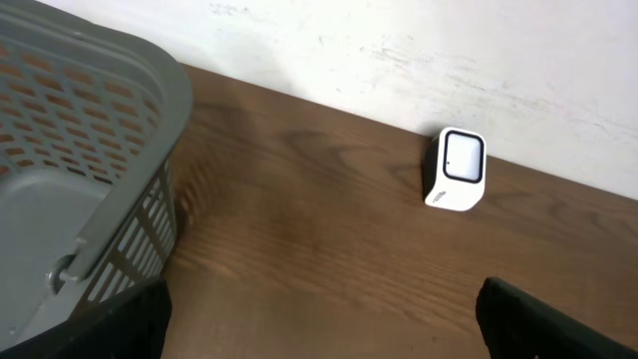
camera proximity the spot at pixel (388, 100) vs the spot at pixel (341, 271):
spot at pixel (341, 271)
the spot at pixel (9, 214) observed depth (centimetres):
42.4
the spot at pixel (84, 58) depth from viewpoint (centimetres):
27.7
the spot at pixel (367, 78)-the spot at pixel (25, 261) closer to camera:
spot at pixel (25, 261)
